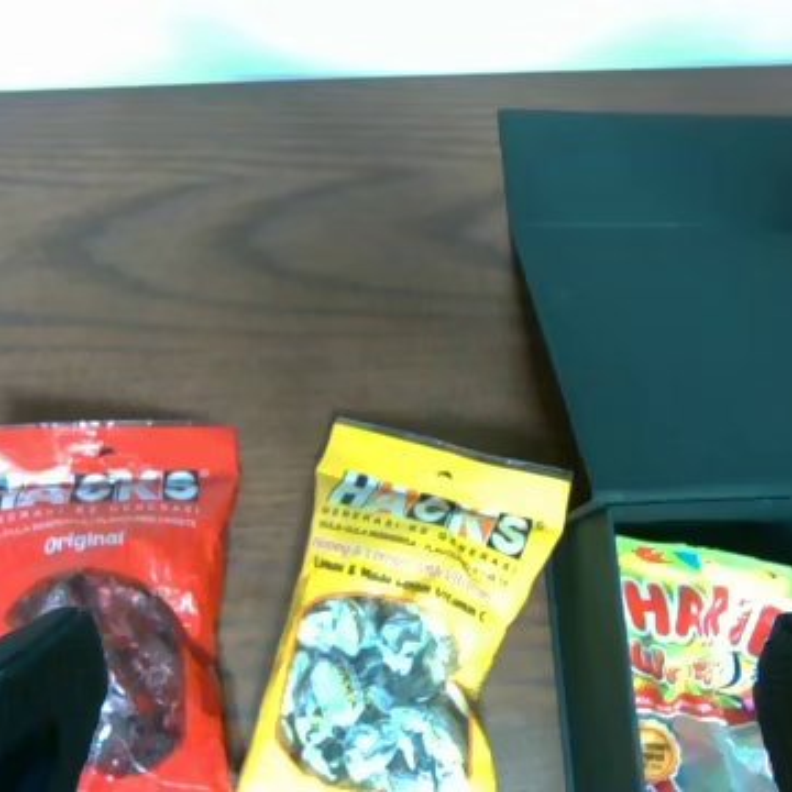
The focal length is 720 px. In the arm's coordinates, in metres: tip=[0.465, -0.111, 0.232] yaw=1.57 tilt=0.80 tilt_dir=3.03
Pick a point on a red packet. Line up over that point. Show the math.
Red packet: pixel (95, 498)
Going straight down, the gripper lands at: (365, 649)
Offset right in the picture ≈ -0.114 m
Offset up in the picture ≈ 0.059 m
Picture right, in the arm's axes = (cos(yaw), sin(yaw)) = (cos(1.57), sin(1.57)) = (0.001, 1.000)
Picture up, in the arm's axes = (-sin(yaw), cos(yaw)) = (-1.000, 0.001)
Move = offset right * picture right + offset up * picture up = -0.114 * (0.001, 1.000) + 0.059 * (-1.000, 0.001) = (-0.059, -0.114) m
Goal = tip + move = (0.465, -0.111) + (-0.059, -0.114) = (0.406, -0.225) m
Length of the move = sqrt((-0.059)^2 + (-0.114)^2) = 0.128 m
Lined up before the move (within 0.02 m)? 0.128 >= 0.02, so no
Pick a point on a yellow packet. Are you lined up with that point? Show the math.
Yellow packet: pixel (436, 515)
Going straight down, the gripper lands at: (365, 649)
Offset right in the picture ≈ 0.029 m
Offset up in the picture ≈ 0.055 m
Picture right, in the arm's axes = (cos(yaw), sin(yaw)) = (cos(1.57), sin(1.57)) = (0.001, 1.000)
Picture up, in the arm's axes = (-sin(yaw), cos(yaw)) = (-1.000, 0.001)
Move = offset right * picture right + offset up * picture up = 0.029 * (0.001, 1.000) + 0.055 * (-1.000, 0.001) = (-0.055, 0.029) m
Goal = tip + move = (0.465, -0.111) + (-0.055, 0.029) = (0.410, -0.082) m
Length of the move = sqrt((-0.055)^2 + 0.029^2) = 0.062 m
Lined up (within 0.02 m)? 0.062 >= 0.02, so no
